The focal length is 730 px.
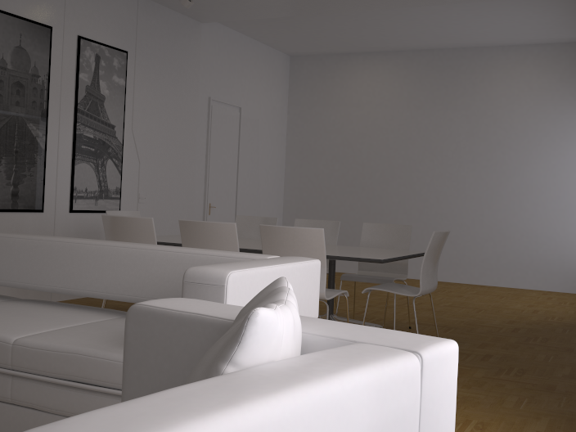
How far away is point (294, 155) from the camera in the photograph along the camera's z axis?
470 inches

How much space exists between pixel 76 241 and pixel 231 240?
1663mm

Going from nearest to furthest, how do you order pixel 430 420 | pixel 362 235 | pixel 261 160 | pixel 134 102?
pixel 430 420, pixel 362 235, pixel 134 102, pixel 261 160

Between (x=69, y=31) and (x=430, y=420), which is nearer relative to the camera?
(x=430, y=420)

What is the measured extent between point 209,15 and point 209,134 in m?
1.68

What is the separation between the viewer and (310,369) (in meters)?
1.09

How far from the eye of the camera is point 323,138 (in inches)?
461

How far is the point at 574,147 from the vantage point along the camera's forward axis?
1006cm

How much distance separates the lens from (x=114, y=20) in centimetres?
773

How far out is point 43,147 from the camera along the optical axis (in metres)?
6.89

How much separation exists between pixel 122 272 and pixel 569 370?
3.35 m

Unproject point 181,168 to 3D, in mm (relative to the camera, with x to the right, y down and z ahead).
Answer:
(-1325, -595, 9000)

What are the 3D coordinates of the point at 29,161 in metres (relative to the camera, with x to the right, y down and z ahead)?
(-2.40, -0.51, 6.74)

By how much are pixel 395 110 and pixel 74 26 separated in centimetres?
552

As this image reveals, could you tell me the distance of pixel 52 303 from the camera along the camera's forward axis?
367cm

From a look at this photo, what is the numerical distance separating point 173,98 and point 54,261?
547cm

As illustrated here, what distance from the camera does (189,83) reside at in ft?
29.7

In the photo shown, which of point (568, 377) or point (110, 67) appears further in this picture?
point (110, 67)

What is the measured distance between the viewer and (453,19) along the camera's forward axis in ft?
30.0

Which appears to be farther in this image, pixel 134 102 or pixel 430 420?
pixel 134 102

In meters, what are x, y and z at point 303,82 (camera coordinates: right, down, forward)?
(0.25, -2.20, 11.87)

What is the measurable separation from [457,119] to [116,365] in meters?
8.97

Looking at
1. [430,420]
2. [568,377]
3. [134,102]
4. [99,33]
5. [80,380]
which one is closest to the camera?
[430,420]
